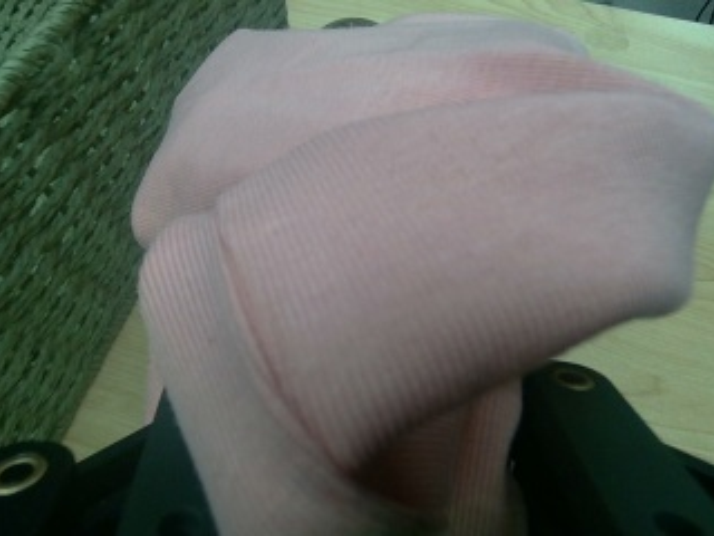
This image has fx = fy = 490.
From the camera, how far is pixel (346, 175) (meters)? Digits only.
0.061
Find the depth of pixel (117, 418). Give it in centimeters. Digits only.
19.4
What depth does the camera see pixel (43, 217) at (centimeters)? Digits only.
14.3
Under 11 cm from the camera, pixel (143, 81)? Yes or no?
no
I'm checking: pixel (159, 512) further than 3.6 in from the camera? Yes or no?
no
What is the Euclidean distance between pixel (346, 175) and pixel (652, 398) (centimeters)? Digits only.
20.4
